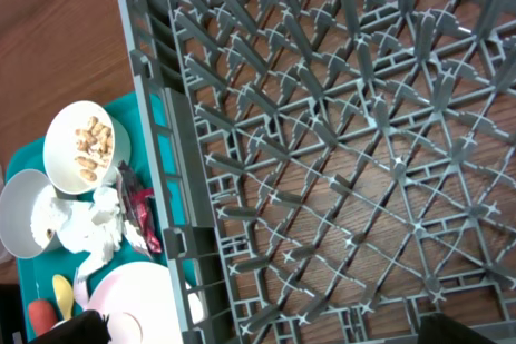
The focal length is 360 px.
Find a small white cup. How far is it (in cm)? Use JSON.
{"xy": [28, 183], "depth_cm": 51.1}
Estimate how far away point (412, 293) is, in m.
0.34
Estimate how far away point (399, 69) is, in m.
0.36
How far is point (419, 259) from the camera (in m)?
0.34
